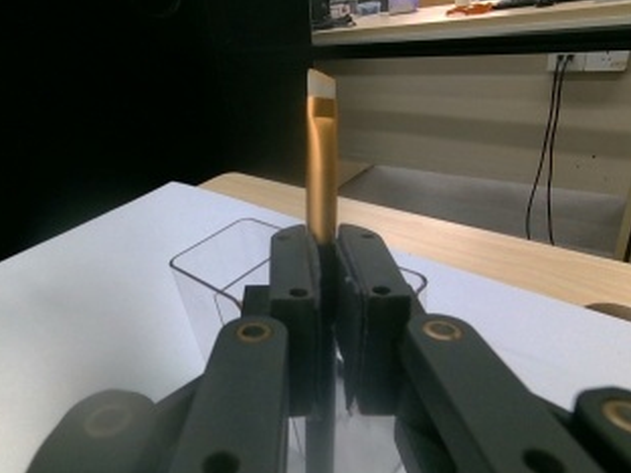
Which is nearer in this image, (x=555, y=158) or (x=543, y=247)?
(x=543, y=247)

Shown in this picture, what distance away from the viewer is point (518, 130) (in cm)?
133.9

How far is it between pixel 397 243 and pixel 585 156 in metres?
1.091

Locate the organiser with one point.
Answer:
(205,271)

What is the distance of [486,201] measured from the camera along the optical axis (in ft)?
5.356

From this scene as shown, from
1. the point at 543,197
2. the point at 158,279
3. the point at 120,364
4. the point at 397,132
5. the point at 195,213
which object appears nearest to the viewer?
the point at 120,364

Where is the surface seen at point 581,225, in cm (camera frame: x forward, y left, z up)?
(143.6, -83.3, 3.5)

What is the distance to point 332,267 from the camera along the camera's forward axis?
9.6cm

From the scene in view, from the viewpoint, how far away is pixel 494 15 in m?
1.247

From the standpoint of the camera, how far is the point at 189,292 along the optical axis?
0.777 feet

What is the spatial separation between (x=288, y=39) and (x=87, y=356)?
3.718ft

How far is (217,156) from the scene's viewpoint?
1500 millimetres

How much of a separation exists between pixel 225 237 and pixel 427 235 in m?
0.258

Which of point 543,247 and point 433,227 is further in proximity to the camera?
point 433,227

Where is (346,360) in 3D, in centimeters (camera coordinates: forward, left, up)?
(8.5, -0.6, -2.4)

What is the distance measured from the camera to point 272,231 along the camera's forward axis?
26.3 cm

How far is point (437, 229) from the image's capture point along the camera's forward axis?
46.7 centimetres

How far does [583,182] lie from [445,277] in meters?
1.185
